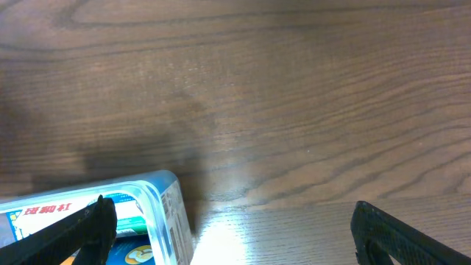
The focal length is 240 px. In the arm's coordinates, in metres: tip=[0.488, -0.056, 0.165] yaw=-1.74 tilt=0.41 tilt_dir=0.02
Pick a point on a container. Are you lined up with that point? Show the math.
Container: pixel (144, 193)
Spot straight below the gripper: (246, 159)
Error right in the picture ≈ -0.076 m
Error up in the picture ≈ -0.016 m
Picture right, in the arm's axes = (cos(yaw), sin(yaw)) = (cos(-1.74), sin(-1.74)) = (-0.168, -0.986)
Picture up, in the arm's axes = (-sin(yaw), cos(yaw)) = (0.986, -0.168)
Move = error right × picture right + error up × picture up = -0.076 × (-0.168, -0.986) + (-0.016) × (0.986, -0.168) = (-0.003, 0.078) m
New position = tip + move = (0.488, -0.056) + (-0.003, 0.078) = (0.485, 0.022) m
Length of the move = √((-0.003)² + 0.078²) = 0.078 m
Lined up (within 0.02 m)? 0.078 ≥ 0.02, so no
